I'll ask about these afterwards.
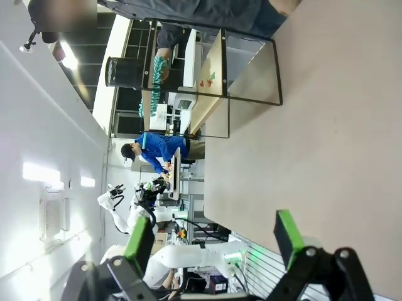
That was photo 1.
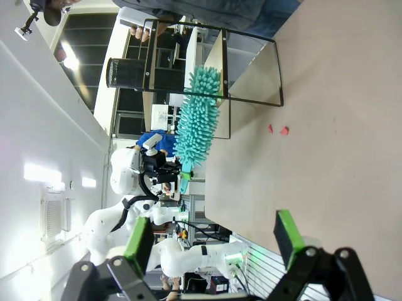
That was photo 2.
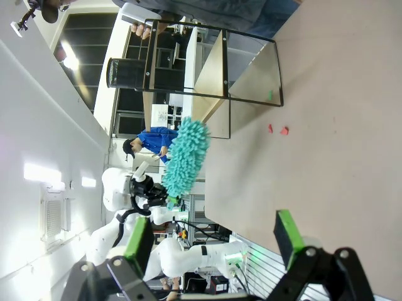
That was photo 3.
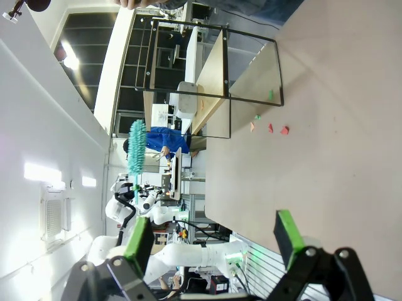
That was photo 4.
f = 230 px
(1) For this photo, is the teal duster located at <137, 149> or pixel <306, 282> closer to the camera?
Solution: pixel <306, 282>
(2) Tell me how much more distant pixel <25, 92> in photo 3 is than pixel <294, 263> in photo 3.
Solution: 1.68 metres
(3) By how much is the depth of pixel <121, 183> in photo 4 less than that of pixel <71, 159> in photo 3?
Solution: 2.02 metres
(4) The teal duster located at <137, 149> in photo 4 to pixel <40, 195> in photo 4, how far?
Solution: 2.08 metres
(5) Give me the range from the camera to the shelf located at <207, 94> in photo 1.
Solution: 0.52 metres
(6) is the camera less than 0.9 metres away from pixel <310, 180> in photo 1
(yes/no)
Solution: yes
